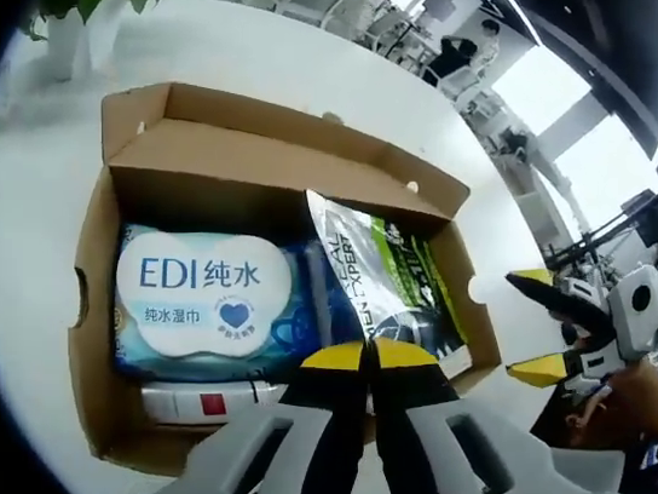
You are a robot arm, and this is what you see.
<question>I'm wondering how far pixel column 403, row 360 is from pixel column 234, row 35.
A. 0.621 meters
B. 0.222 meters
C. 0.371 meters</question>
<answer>A</answer>
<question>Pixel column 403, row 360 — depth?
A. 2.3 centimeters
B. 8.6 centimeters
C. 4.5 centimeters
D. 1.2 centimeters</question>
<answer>B</answer>
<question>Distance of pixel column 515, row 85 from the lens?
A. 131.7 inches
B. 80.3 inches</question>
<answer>A</answer>
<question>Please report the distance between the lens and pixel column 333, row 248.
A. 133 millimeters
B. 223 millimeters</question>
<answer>A</answer>
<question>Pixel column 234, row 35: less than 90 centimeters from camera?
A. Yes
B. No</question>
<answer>A</answer>
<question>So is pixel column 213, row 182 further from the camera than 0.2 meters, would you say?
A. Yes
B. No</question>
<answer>B</answer>
